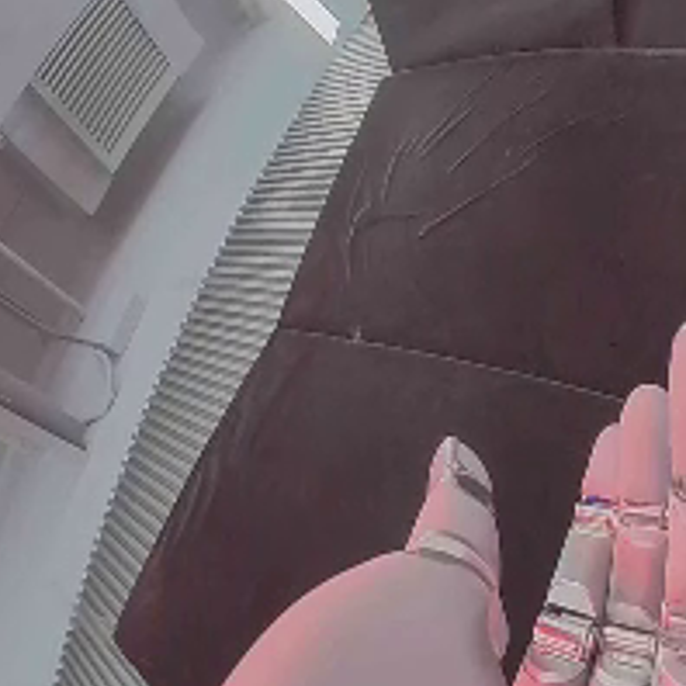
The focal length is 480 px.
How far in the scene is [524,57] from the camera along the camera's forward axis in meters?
1.22

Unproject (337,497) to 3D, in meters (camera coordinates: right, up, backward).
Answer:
(-0.014, -0.231, -0.877)

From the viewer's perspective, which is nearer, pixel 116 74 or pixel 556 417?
pixel 556 417

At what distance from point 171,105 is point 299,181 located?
123.6 cm

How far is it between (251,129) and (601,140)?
5.060ft

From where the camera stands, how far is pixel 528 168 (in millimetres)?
997

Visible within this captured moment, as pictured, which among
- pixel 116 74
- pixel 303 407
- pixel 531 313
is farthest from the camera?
pixel 116 74

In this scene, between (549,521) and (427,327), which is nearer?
(549,521)

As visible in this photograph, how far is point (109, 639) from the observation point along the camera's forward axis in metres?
1.18

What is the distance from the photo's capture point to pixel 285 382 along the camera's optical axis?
1138 millimetres

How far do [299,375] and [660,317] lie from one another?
2.516 ft

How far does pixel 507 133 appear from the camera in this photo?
1098 millimetres

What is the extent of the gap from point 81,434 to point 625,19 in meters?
2.08

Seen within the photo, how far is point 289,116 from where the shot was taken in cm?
195.7

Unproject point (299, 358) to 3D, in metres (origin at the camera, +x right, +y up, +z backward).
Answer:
(-0.103, -0.028, -1.148)

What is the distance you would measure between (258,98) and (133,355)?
1.09m

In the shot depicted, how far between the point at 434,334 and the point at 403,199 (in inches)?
15.52

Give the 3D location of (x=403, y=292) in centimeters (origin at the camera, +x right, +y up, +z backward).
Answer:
(12.9, 8.9, -104.0)

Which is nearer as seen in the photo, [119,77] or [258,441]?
[258,441]

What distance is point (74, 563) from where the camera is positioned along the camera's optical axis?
1.46m

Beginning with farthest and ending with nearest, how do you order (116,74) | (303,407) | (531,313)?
1. (116,74)
2. (303,407)
3. (531,313)

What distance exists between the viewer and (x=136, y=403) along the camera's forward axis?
1.61 metres

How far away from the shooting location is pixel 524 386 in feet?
2.45
